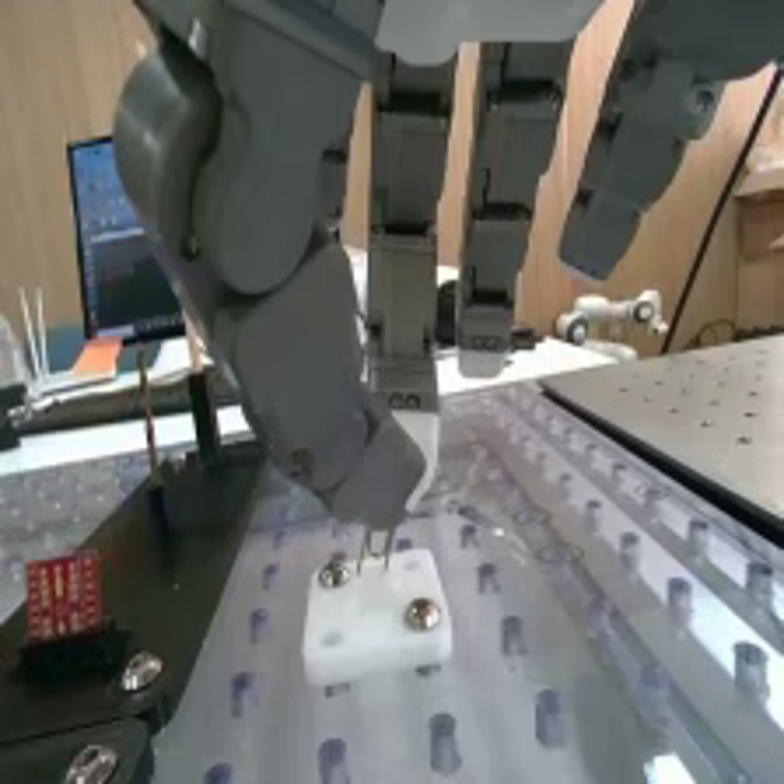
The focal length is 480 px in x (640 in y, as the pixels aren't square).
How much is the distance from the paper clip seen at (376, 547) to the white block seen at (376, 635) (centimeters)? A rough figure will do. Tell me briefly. Straight line: 4 centimetres.
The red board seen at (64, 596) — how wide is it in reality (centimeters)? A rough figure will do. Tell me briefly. The red board seen at (64, 596): about 2 centimetres.
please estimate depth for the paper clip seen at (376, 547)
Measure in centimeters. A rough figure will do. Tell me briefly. Roughly 17 centimetres.
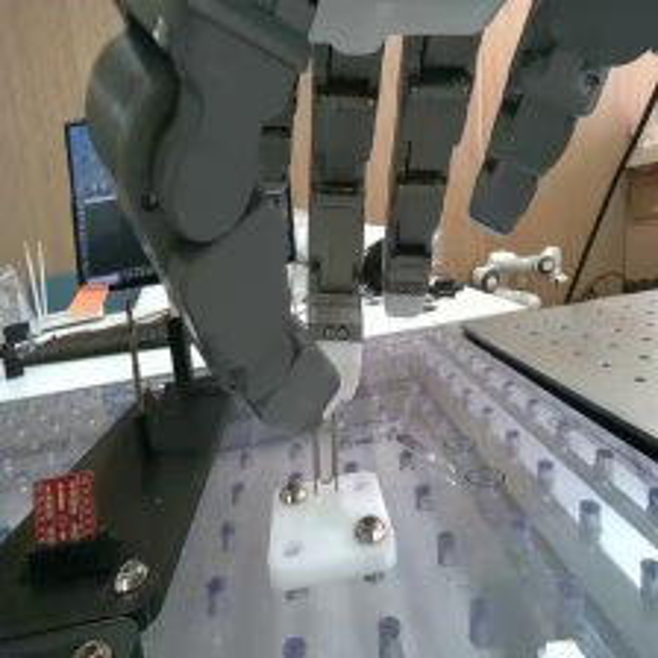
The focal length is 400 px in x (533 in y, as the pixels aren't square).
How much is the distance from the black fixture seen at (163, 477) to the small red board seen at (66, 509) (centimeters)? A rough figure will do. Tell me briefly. Straight line: 5 centimetres.
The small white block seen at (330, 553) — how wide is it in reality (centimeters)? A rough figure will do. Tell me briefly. The small white block seen at (330, 553): about 4 centimetres.
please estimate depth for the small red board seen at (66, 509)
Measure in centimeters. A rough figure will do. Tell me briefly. Roughly 13 centimetres.
